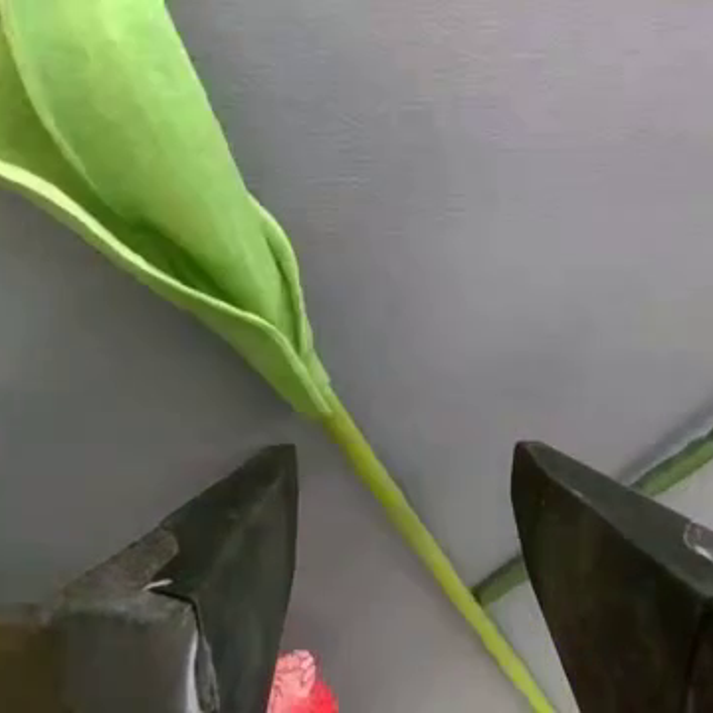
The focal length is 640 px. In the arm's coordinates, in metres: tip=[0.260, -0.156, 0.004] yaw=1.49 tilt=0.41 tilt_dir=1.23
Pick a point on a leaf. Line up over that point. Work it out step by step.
Leaf: pixel (161, 179)
Going straight down, the gripper lands at: (393, 461)
Offset right in the picture: about -0.035 m
Offset up in the picture: about 0.052 m
Picture right, in the arm's axes = (cos(yaw), sin(yaw)) = (cos(1.49), sin(1.49)) = (0.081, 0.997)
Picture up, in the arm's axes = (-sin(yaw), cos(yaw)) = (-0.997, 0.081)
Move = offset right * picture right + offset up * picture up = -0.035 * (0.081, 0.997) + 0.052 * (-0.997, 0.081) = (-0.055, -0.031) m
New position = tip + move = (0.260, -0.156) + (-0.055, -0.031) = (0.205, -0.187) m
Length of the move = sqrt((-0.055)^2 + (-0.031)^2) = 0.063 m
Lined up already (within 0.02 m)? 0.063 >= 0.02, so no
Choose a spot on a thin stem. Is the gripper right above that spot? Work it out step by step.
Thin stem: pixel (403, 519)
Going straight down, the gripper lands at: (393, 461)
Offset right in the picture: about 0.002 m
Offset up in the picture: about -0.015 m
Picture right, in the arm's axes = (cos(yaw), sin(yaw)) = (cos(1.49), sin(1.49)) = (0.081, 0.997)
Picture up, in the arm's axes = (-sin(yaw), cos(yaw)) = (-0.997, 0.081)
Move = offset right * picture right + offset up * picture up = 0.002 * (0.081, 0.997) + (-0.015) * (-0.997, 0.081) = (0.015, 0.001) m
New position = tip + move = (0.260, -0.156) + (0.015, 0.001) = (0.275, -0.155) m
Length of the move = sqrt(0.015^2 + 0.001^2) = 0.015 m
Lined up (within 0.02 m)? 0.015 < 0.02, so yes
